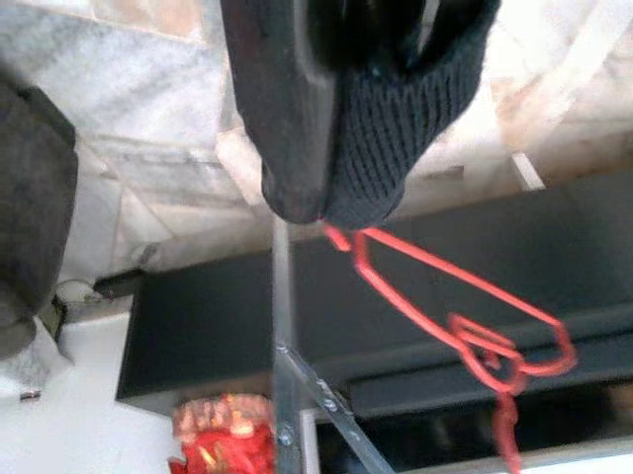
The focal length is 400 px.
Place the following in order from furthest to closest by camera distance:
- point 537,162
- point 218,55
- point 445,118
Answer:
point 537,162 > point 218,55 > point 445,118

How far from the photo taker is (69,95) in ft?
2.620

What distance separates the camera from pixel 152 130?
86.9 cm

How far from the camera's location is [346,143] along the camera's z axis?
0.060 meters

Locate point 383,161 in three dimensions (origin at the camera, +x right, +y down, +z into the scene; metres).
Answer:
(0.010, -0.011, 0.061)

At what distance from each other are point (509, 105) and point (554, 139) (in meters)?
0.186

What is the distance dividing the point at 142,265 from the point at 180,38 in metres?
0.731

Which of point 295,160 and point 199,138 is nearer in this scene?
point 295,160

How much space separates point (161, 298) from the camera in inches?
39.72

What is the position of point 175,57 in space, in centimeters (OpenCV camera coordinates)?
(-26.4, -32.9, 75.9)

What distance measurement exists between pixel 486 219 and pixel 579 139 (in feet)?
1.143

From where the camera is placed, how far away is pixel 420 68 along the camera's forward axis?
0.051 metres

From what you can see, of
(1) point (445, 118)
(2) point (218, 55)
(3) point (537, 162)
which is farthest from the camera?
(3) point (537, 162)

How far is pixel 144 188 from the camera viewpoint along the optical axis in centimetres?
98.6

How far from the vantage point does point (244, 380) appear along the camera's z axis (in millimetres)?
870

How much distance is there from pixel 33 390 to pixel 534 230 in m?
1.315

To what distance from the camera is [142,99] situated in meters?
0.816

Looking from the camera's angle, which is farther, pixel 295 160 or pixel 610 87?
pixel 610 87

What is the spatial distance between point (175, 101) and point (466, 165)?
725 mm

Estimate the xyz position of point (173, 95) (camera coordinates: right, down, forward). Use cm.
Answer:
(-28.7, -27.6, 81.3)

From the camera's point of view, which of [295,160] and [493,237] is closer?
[295,160]

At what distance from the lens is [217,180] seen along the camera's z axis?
0.983 meters
